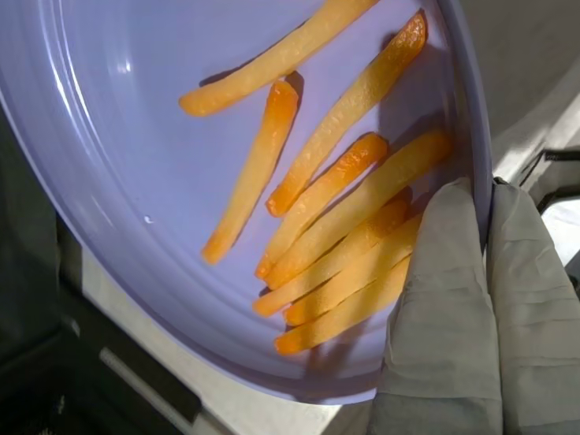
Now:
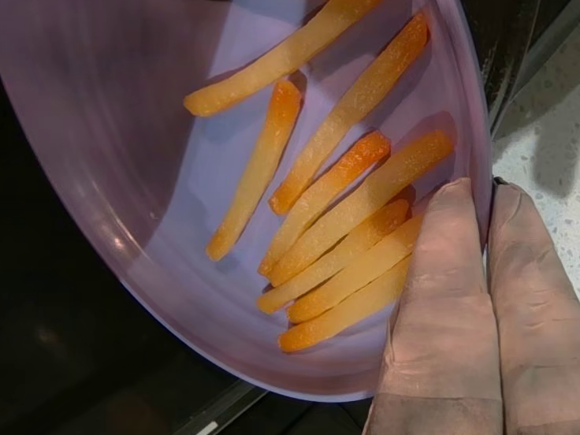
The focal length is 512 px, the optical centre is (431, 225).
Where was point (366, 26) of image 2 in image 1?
moved
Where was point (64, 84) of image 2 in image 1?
out of view
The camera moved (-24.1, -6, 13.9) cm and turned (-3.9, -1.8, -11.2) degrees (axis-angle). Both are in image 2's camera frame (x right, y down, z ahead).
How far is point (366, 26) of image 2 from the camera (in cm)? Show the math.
Same point in image 1: it moved, so can't triangulate
Estimated depth ≈ 14.0 cm
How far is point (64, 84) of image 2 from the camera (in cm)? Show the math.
Same point in image 1: out of view, so can't triangulate
Estimated depth ≈ 17.5 cm
